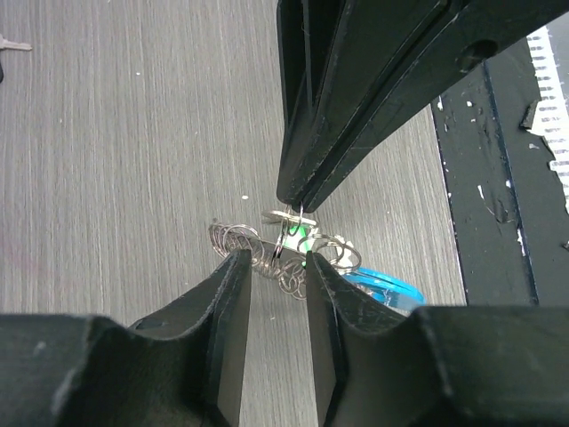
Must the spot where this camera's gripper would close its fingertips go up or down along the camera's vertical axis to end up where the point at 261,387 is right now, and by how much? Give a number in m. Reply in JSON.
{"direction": "down", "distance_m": 0.132}

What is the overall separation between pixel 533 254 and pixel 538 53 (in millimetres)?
201

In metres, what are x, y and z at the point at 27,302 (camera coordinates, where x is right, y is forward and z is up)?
(-0.240, 0.321, -0.081)

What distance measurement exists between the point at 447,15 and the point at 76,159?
0.36 meters

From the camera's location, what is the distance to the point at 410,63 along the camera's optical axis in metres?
0.09

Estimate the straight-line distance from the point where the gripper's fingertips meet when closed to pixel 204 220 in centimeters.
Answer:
19.4

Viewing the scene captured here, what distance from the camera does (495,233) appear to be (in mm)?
318

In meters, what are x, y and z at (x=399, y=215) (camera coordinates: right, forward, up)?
(0.106, 0.324, 0.000)

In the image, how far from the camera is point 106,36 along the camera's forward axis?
36.3 cm

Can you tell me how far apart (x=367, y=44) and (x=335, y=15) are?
3.4 centimetres

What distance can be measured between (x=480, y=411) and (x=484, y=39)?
8.5 cm

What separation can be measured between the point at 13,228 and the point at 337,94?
1.200 feet

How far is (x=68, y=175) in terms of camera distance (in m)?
0.34

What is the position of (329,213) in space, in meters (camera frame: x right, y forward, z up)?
(0.041, 0.326, 0.002)

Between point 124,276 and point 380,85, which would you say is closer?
point 380,85

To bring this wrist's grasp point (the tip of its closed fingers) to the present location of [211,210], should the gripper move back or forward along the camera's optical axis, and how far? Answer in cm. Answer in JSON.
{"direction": "forward", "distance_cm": 18.0}

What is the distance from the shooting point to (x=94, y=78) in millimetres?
356

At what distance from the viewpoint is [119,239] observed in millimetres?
328

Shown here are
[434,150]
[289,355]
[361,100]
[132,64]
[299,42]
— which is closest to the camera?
[361,100]

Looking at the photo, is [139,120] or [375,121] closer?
[375,121]

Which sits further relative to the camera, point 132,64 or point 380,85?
point 132,64

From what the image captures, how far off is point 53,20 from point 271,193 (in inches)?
11.85

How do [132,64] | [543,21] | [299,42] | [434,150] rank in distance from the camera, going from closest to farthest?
[543,21]
[299,42]
[434,150]
[132,64]

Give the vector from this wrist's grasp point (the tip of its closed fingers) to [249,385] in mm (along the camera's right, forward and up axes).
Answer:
(-28, 154, -130)

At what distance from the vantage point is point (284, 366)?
1.001 feet

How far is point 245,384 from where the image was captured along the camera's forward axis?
0.995 ft

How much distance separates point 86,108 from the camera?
35.0 cm
